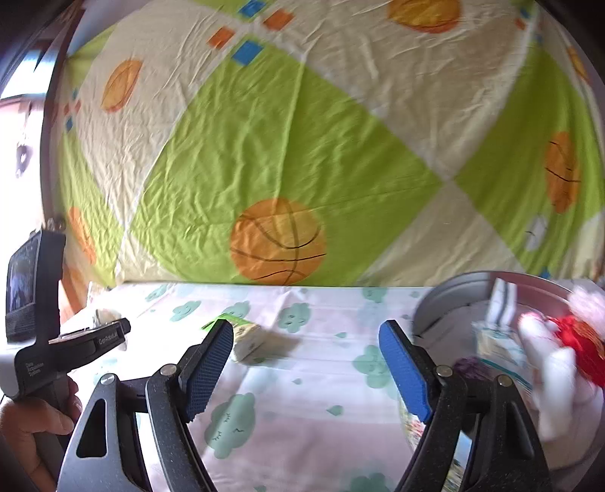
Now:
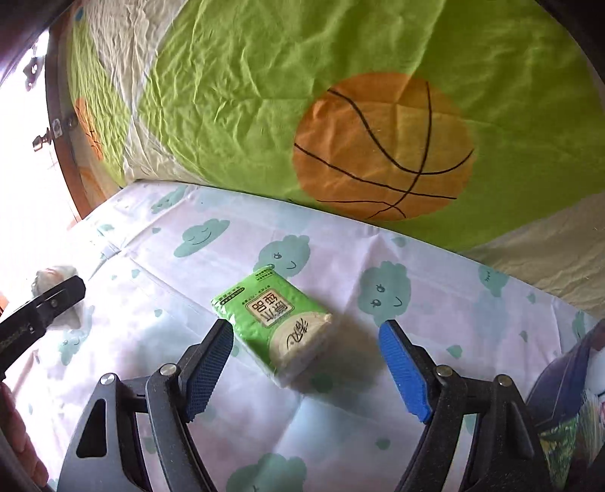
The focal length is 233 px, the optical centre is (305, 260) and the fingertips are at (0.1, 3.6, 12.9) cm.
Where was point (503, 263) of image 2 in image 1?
[388, 281]
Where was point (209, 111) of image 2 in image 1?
[180, 232]
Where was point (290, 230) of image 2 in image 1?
[238, 299]
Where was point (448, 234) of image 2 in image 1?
[336, 277]
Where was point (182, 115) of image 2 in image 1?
[163, 235]
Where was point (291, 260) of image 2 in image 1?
[239, 313]
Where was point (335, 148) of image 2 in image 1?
[251, 246]
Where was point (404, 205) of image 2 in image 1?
[299, 268]
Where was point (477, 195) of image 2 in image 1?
[337, 247]
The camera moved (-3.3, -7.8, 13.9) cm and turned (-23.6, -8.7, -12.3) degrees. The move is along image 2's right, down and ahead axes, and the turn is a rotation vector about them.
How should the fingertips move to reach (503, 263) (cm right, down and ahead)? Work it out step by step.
Match in image 1: (388, 281)
Lens distortion: too large to triangulate
Depth by eye: about 18.5 cm
Right of the camera: about 21.7 cm
Down from the camera: about 0.3 cm
Offset = (right, down, depth) - fingertips = (21.7, 0.3, 18.5) - (0.1, 3.6, 12.9) = (21.6, -3.3, 5.6) cm
Would closing now pinch that exact spot? no
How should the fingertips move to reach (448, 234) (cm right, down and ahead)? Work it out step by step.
Match in image 1: (336, 277)
Lens distortion: too large to triangulate
Depth by eye: about 19.6 cm
Right of the camera: about 14.1 cm
Down from the camera: about -2.6 cm
Offset = (right, down, depth) - fingertips = (14.1, -2.6, 19.6) - (0.1, 3.6, 12.9) = (14.0, -6.2, 6.7) cm
Would closing now pinch that exact spot? no
